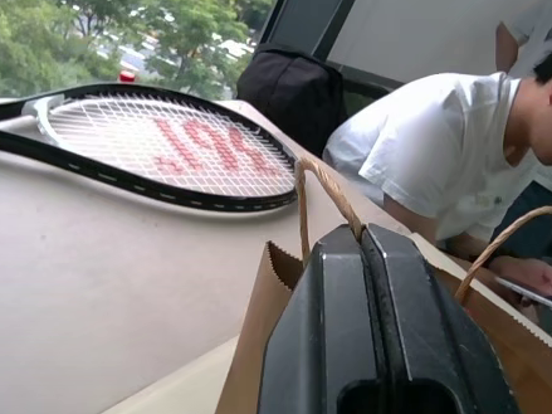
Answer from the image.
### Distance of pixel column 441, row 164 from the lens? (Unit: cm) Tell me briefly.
The range from the camera to pixel column 441, row 164 is 84 centimetres.

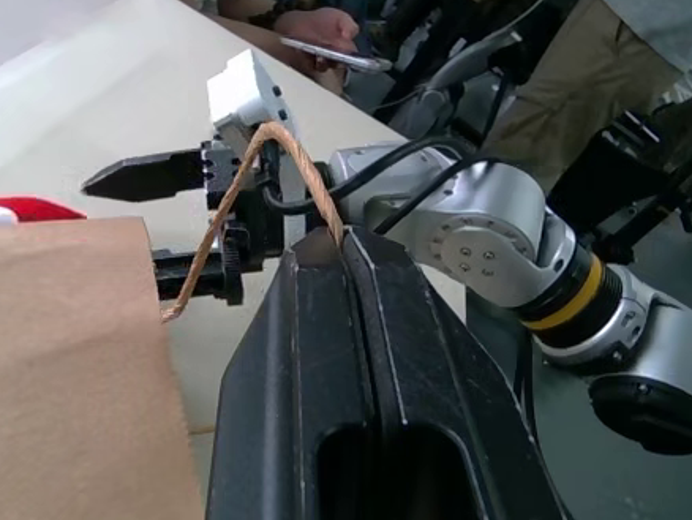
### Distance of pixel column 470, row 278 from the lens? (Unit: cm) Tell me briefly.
The range from the camera to pixel column 470, row 278 is 34 centimetres.

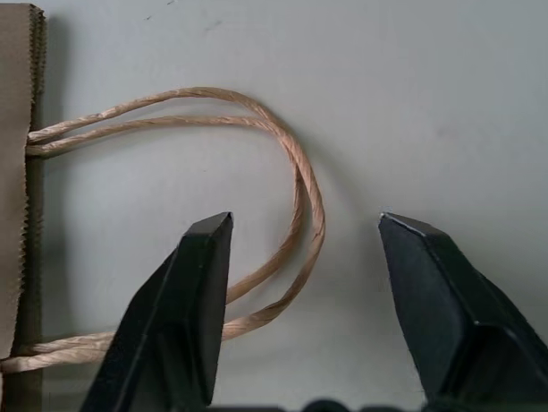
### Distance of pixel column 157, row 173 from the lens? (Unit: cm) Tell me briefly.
The range from the camera to pixel column 157, row 173 is 13 centimetres.

